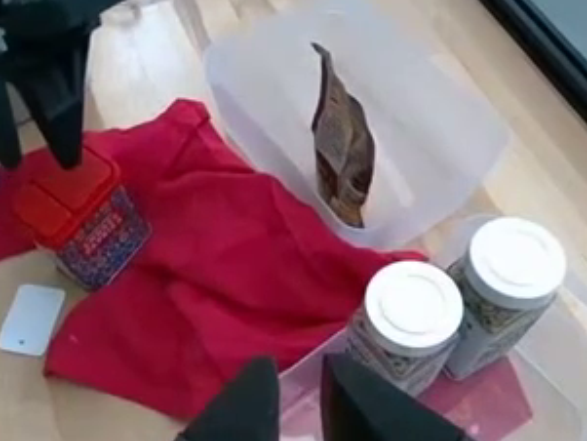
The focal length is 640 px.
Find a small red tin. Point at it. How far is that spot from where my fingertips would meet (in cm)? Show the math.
Where the fingertips would meet: pixel (298, 388), depth ≈ 10.9 cm
Small red tin: pixel (77, 215), depth ≈ 36.8 cm
Forward = object depth − fingertip depth = 36.8 − 10.9 = 25.9 cm
Right of the fingertips ≈ -10.4 cm
Down from the fingertips ≈ -5.6 cm
Distance = √(forward² + right² + down²) = √(25.9² + (-10.4)² + (-5.6)²) = 28.5 cm
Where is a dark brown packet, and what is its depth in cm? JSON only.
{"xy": [342, 129], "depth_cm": 39.3}
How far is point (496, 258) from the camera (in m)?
0.304
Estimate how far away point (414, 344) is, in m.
0.286
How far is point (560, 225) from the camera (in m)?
0.437
